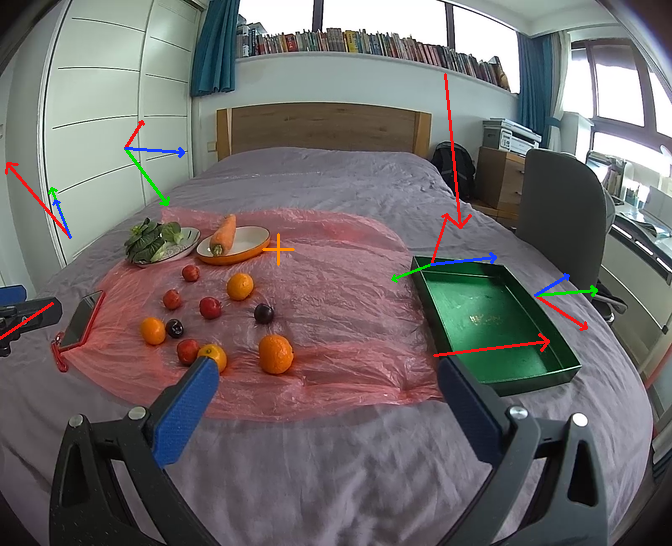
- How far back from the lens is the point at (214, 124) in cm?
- 159.3 centimetres
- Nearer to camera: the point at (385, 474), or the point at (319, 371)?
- the point at (385, 474)
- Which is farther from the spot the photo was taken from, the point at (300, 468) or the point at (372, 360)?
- the point at (372, 360)
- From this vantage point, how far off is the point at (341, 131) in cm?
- 156.9 centimetres
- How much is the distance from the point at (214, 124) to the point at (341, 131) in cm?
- 98.4 centimetres
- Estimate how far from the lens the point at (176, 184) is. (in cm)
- 156.0 centimetres
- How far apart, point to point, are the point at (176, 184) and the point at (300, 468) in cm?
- 196.1 centimetres
